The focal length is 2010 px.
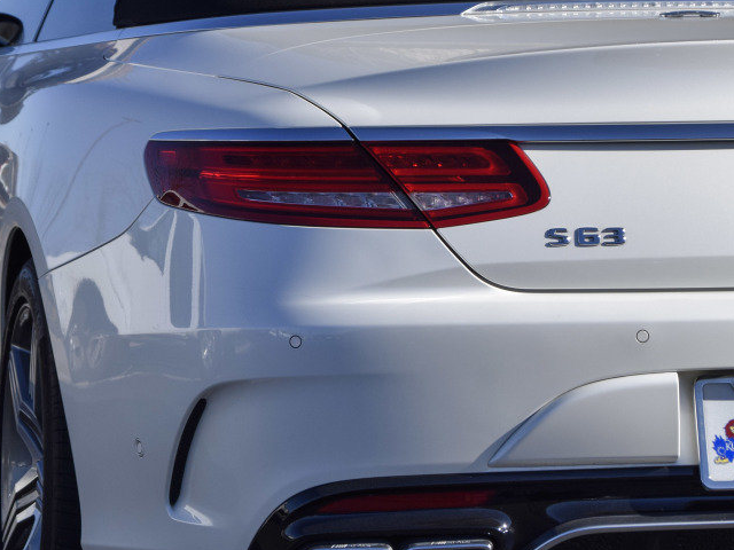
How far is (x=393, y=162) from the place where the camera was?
9.97ft

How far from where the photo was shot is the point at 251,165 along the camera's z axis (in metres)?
3.09

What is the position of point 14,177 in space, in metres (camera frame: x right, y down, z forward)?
(-0.69, -0.19, 3.90)

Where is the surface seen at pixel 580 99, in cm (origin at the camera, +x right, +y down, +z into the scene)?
(33, -27, 306)

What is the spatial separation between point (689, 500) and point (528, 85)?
2.22ft

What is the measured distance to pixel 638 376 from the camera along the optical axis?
9.87 ft

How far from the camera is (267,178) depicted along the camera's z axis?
121 inches

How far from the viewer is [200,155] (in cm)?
314

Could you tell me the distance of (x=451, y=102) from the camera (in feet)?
10.0

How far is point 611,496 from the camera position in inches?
120

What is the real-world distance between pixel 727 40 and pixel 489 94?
40 cm

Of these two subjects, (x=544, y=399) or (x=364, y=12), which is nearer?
(x=544, y=399)

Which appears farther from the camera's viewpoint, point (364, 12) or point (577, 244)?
point (364, 12)

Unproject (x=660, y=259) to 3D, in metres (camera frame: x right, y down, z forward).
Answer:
(0.44, -0.02, 3.04)

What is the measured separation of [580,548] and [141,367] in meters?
0.75

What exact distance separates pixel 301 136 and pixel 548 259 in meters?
0.42

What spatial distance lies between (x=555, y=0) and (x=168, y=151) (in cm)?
83

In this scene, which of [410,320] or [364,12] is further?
[364,12]

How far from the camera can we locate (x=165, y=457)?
317 centimetres

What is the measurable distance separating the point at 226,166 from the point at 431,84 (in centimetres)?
34

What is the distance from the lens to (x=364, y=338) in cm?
298
